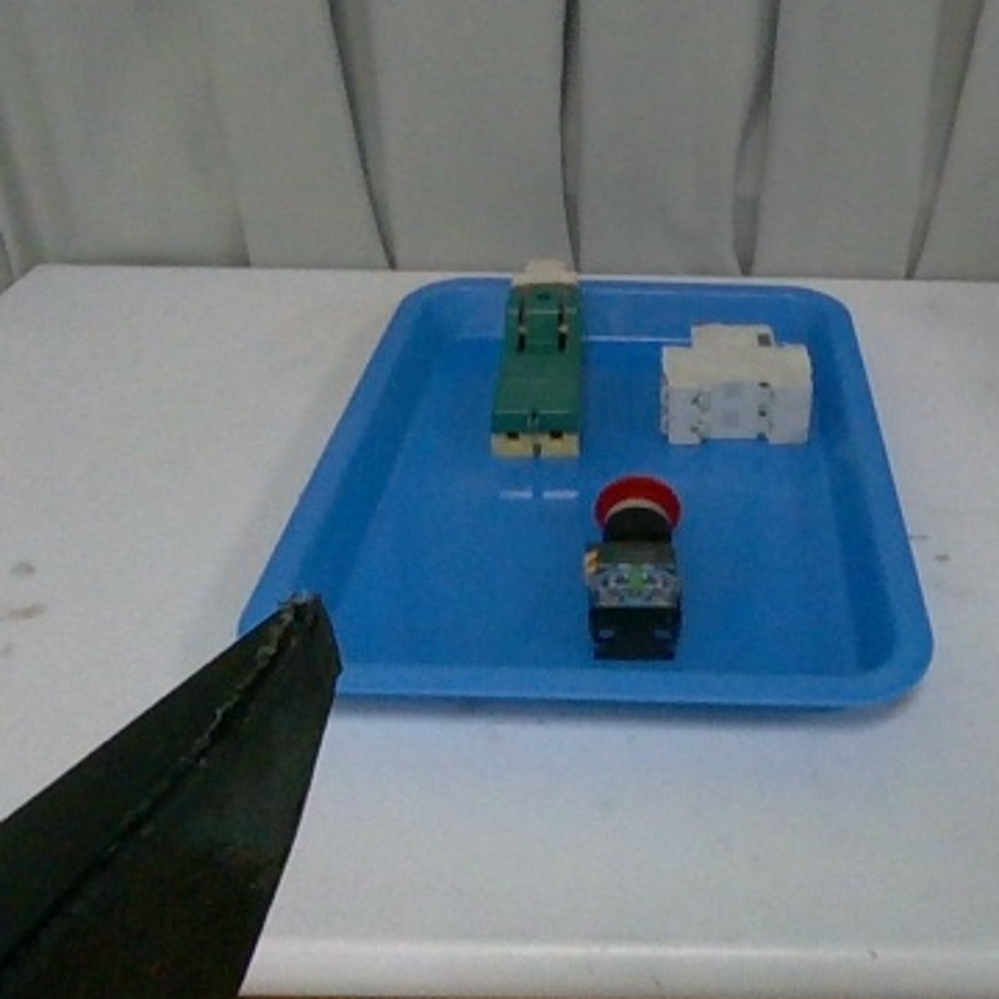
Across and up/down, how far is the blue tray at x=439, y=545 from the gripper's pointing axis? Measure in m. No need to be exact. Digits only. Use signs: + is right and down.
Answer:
-0.11, 0.26
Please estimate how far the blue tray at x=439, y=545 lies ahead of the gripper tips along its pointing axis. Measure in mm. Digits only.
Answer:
334
